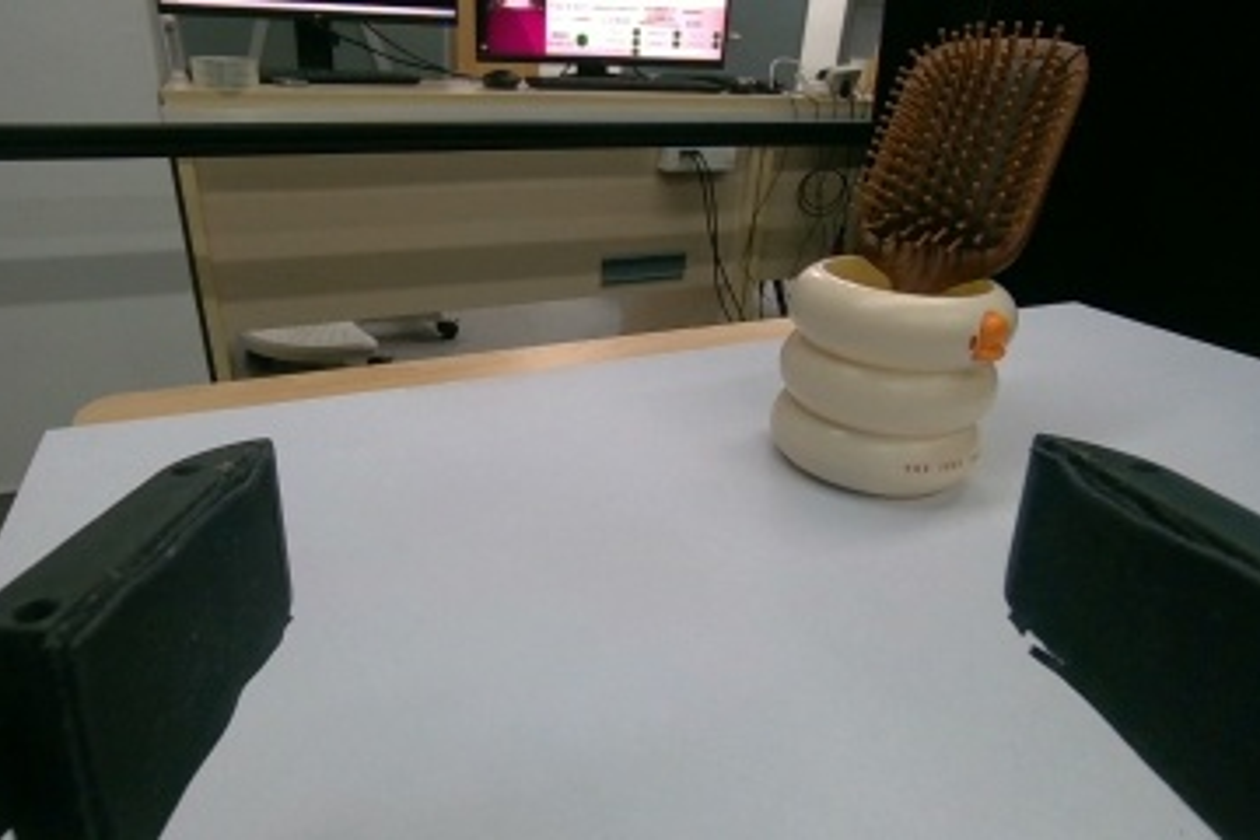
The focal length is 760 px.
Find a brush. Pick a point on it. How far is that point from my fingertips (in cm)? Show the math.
Where the fingertips would meet: pixel (629, 470), depth ≈ 11.4 cm
Brush: pixel (988, 92), depth ≈ 35.2 cm
Ahead = object depth - fingertip depth = 35.2 - 11.4 = 23.8 cm
Right of the fingertips ≈ 18.8 cm
Down from the fingertips ≈ -16.0 cm
Straight-line distance = √(ahead² + right² + down²) = √(23.8² + 18.8² + (-16.0)²) = 34.3 cm
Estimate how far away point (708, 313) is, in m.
1.809
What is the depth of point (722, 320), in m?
1.824
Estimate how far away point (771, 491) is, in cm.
37.1
